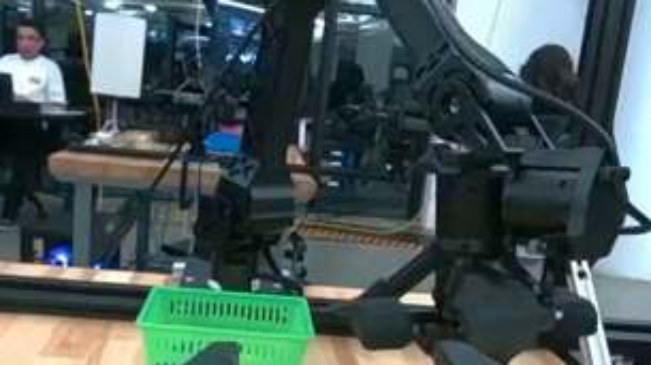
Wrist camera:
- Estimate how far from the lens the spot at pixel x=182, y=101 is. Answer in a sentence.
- The spot at pixel x=182, y=101 sits about 2282 mm away.
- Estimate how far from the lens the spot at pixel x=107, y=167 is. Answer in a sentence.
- The spot at pixel x=107, y=167 sits about 1939 mm away.
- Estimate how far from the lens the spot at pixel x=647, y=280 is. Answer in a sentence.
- The spot at pixel x=647, y=280 sits about 3981 mm away.
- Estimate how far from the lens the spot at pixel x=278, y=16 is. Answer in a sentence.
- The spot at pixel x=278, y=16 sits about 672 mm away.
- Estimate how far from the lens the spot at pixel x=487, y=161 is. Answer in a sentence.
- The spot at pixel x=487, y=161 sits about 517 mm away.
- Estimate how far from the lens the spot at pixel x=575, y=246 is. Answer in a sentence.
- The spot at pixel x=575, y=246 sits about 483 mm away.
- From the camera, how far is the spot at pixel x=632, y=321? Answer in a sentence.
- I'd say 853 mm.
